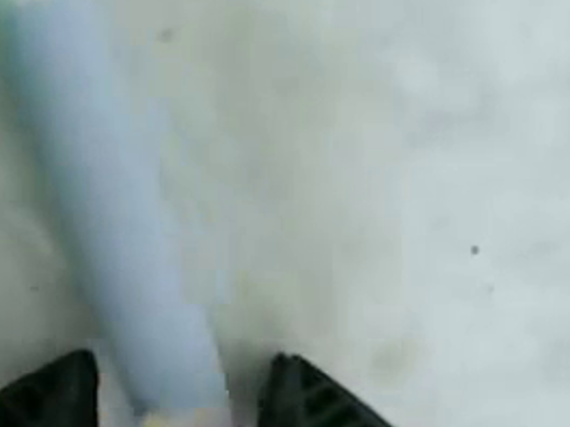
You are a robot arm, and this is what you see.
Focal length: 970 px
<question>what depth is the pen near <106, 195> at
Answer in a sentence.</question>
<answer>I'd estimate 11.2 centimeters.</answer>
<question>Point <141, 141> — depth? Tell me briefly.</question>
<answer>Close to 11.6 centimeters.</answer>
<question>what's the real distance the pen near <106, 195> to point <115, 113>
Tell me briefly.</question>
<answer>Roughly 1.0 centimeters.</answer>
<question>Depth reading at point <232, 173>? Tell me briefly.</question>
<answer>Estimated at 12.0 centimeters.</answer>
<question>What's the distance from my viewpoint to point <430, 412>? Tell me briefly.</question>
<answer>Approximately 13.1 centimeters.</answer>
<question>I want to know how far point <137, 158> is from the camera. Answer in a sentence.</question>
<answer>It's about 11.4 centimeters away.</answer>
